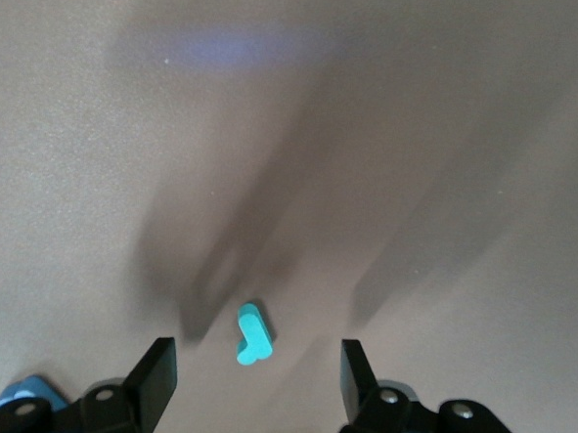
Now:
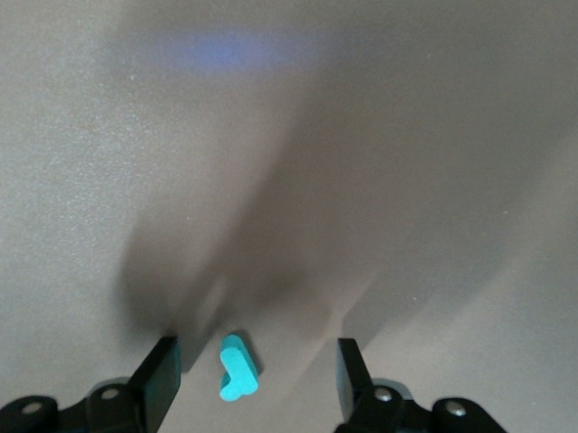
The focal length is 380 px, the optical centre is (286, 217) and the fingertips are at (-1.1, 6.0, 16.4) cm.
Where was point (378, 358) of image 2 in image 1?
[382, 327]
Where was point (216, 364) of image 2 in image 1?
[233, 329]
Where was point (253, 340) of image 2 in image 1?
[268, 308]
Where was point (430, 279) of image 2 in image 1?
[431, 253]
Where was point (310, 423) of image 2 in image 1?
[318, 388]
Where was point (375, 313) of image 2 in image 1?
[380, 285]
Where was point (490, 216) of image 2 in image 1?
[485, 195]
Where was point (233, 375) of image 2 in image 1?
[250, 340]
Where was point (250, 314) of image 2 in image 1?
[265, 283]
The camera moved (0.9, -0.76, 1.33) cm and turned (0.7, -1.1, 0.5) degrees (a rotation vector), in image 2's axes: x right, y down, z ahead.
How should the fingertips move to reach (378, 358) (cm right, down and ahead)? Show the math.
In image 1: (382, 327)
Lens distortion: small
Corrected for the turn = (382, 327) rotated by (-0.7, 1.1, -0.5) degrees = (391, 332)
Parallax in y = 332 − 358 = -26 px
Pixels from centre = 332 − 217 = 115 px
Depth = (focal length × move down − pixels from centre × move ahead) ÷ parallax = (380 × (-0.76) − 115 × 1.33) ÷ (-26) = (-288.8 − 152.95) ÷ (-26) = -441.75 ÷ (-26) = 17.0 cm
Right of the camera = (x − centre x) × depth ÷ focal length = (378 − 286) × 17.0 ÷ 380 = 4.1 cm
Down from the camera = (y − centre y) × depth ÷ focal length = (358 − 217) × 17.0 ÷ 380 = 6.3 cm
From the fingertips = (right, down, depth) − fingertips = (4.1, 6.3, 17.0) − (-1.1, 6.0, 16.4) = (5.2, 0.3, 0.6) cm
Between the fingers? no
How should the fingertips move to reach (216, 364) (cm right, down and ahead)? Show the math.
In image 1: (233, 329)
Lens distortion: small
Corrected for the turn = (233, 329) rotated by (-0.7, 1.1, -0.5) degrees = (241, 334)
Parallax in y = 334 − 364 = -30 px
Pixels from centre = 334 − 217 = 117 px
Depth = (focal length × move down − pixels from centre × move ahead) ÷ parallax = (380 × (-0.76) − 117 × 1.33) ÷ (-30) = (-288.8 − 155.61) ÷ (-30) = -444.41 ÷ (-30) = 14.8 cm
Right of the camera = (x − centre x) × depth ÷ focal length = (216 − 286) × 14.8 ÷ 380 = -2.7 cm
Down from the camera = (y − centre y) × depth ÷ focal length = (364 − 217) × 14.8 ÷ 380 = 5.7 cm
From the fingertips = (right, down, depth) − fingertips = (-2.7, 5.7, 14.8) − (-1.1, 6.0, 16.4) = (-1.6, -0.3, -1.6) cm
Between the fingers? yes
